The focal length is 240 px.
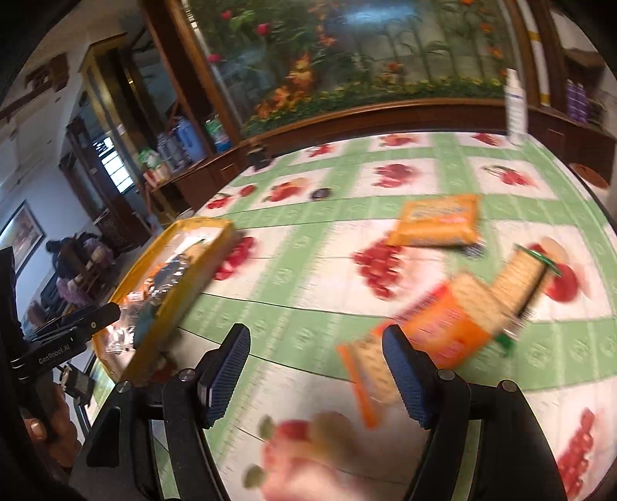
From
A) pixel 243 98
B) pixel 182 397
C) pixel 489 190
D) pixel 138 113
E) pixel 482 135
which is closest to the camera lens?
pixel 182 397

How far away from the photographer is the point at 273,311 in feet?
0.776

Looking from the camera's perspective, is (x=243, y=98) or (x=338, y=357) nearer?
(x=338, y=357)

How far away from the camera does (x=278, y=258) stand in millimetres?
295

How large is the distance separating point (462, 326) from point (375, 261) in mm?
124

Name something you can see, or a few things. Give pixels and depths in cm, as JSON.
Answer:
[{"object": "orange packet", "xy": [436, 221], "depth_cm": 20.5}, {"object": "tray", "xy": [185, 293], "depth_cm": 27.6}]

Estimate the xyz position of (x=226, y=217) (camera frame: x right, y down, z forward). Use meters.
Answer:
(-0.180, -0.099, 0.455)

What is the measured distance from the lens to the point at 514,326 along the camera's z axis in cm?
12.1

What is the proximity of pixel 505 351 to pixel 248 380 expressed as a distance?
0.213 metres

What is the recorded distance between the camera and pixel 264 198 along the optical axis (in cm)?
45.4

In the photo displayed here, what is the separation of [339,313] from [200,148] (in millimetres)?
1723

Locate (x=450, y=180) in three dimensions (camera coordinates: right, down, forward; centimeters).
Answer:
(20.3, -12.8, 29.8)

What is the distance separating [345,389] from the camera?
15.8 centimetres

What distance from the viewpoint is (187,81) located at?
1088mm

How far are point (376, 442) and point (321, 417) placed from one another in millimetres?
45

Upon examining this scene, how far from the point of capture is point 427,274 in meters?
0.204

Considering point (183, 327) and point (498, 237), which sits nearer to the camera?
point (498, 237)

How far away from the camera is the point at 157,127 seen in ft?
5.233
